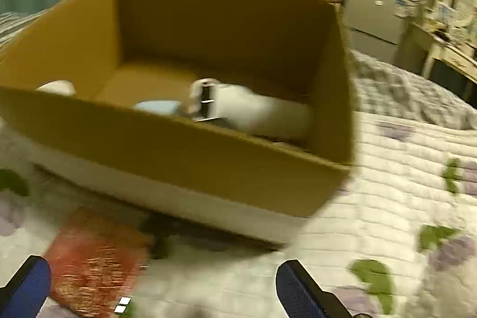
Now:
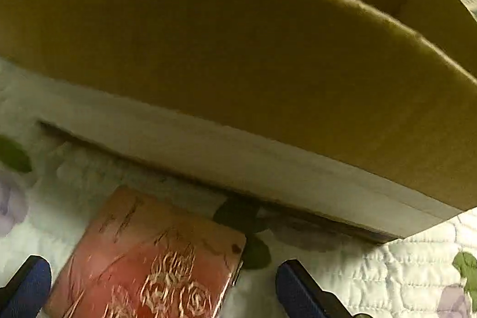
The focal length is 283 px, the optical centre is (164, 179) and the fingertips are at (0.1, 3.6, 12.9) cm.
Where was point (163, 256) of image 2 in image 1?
[100, 248]
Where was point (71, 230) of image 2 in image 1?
[49, 232]
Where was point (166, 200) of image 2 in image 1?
[107, 215]
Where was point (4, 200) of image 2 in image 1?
[10, 213]
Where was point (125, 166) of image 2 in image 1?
[86, 194]
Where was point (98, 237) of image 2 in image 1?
[64, 237]
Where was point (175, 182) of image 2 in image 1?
[118, 204]
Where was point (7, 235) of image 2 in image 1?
[11, 235]
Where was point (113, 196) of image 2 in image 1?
[76, 212]
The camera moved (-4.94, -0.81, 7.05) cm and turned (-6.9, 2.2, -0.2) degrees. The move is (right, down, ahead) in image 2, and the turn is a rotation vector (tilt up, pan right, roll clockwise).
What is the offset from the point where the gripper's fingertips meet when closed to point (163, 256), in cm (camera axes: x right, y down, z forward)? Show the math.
Same point in image 1: (100, 248)
Lens distortion: small
With the camera's turn undone = (100, 248) rotated by (6.9, -2.2, 0.2) degrees = (90, 213)
Shift in x = 90 - 163 = -73 px
Pixels from centre = 90 - 164 = -74 px
Depth = (focal length × move right - pixels from centre × move ahead) / shift = (283 × (-4.94) - (-74) × 7.05) / (-73) = (-1398.02 - (-521.7)) / (-73) = -876.32 / (-73) = 12.0 cm
Right of the camera = (x - centre x) × depth / focal length = (163 - 164) × 12.0 / 283 = 0.0 cm
Down from the camera = (y - centre y) × depth / focal length = (256 - 179) × 12.0 / 283 = 3.3 cm
From the fingertips = (right, down, depth) - fingertips = (0.0, 3.3, 12.0) - (0.1, 3.6, 12.9) = (-0.1, -0.3, -0.9) cm
Between the fingers? yes
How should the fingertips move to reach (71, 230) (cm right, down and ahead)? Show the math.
Same point in image 1: (49, 232)
Lens distortion: too large to triangulate
Estimated depth ≈ 12.6 cm
Right of the camera ≈ -4.4 cm
Down from the camera ≈ 2.4 cm
From the fingertips = (right, down, depth) - fingertips = (-4.4, 2.4, 12.6) - (0.1, 3.6, 12.9) = (-4.5, -1.2, -0.3) cm
Between the fingers? maybe
